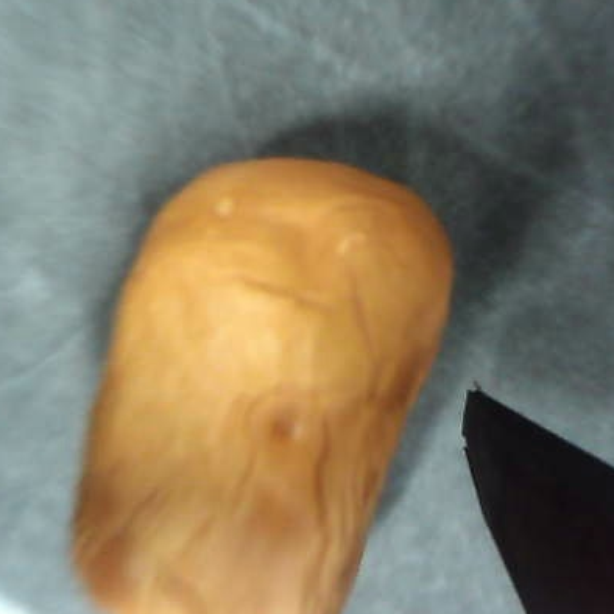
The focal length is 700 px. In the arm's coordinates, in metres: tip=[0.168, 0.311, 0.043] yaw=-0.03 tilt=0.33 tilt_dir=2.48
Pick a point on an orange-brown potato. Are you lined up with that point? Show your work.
Orange-brown potato: pixel (285, 303)
Where the gripper would land: (225, 419)
Error right in the picture ≈ 0.014 m
Error up in the picture ≈ 0.028 m
Picture right, in the arm's axes = (cos(yaw), sin(yaw)) = (cos(-0.03), sin(-0.03)) = (1.000, -0.030)
Picture up, in the arm's axes = (-sin(yaw), cos(yaw)) = (0.030, 1.000)
Move = error right × picture right + error up × picture up = 0.014 × (1.000, -0.030) + 0.028 × (0.030, 1.000) = (0.015, 0.028) m
Goal = tip + move = (0.168, 0.311) + (0.015, 0.028) = (0.183, 0.339) m
Distance to move = √(0.015² + 0.028²) = 0.032 m
Lined up (within 0.02 m)? 0.032 ≥ 0.02, so no
